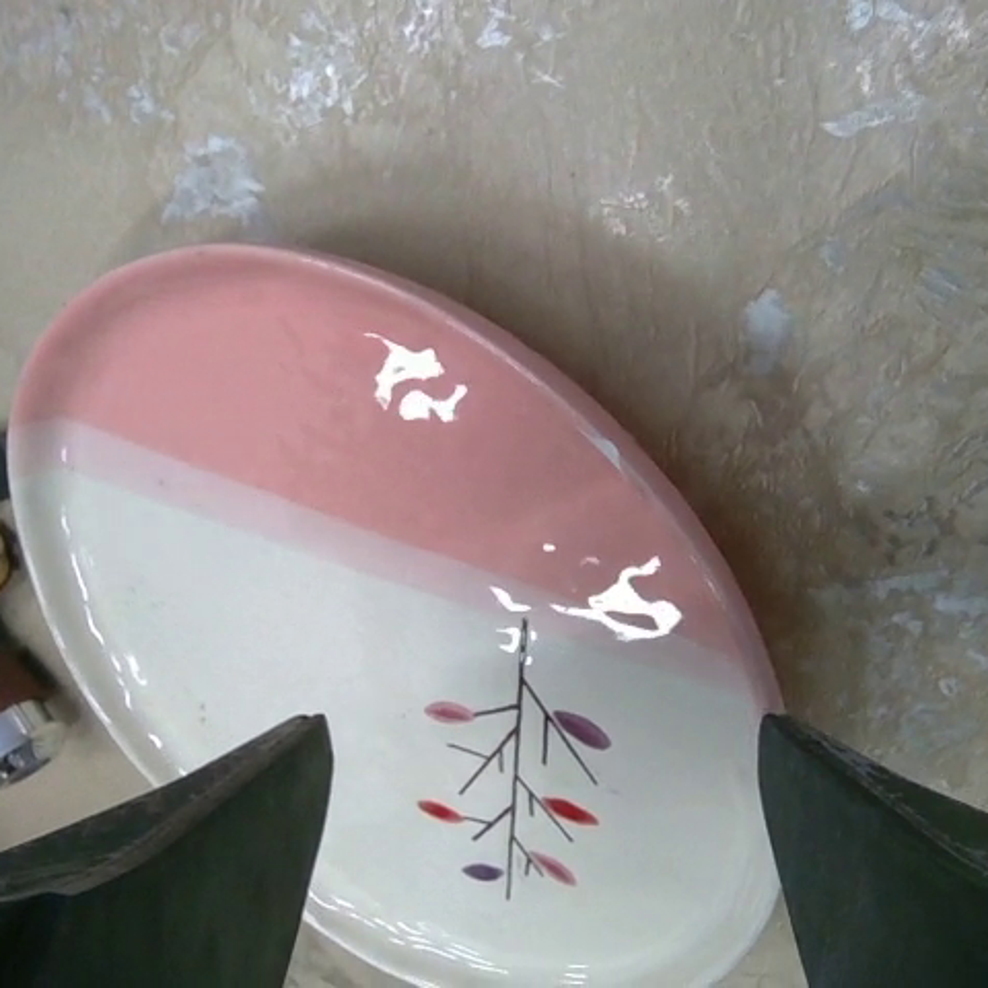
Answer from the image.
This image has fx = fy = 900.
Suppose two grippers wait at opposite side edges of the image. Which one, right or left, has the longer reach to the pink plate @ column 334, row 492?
right
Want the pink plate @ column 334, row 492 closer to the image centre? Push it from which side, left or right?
left
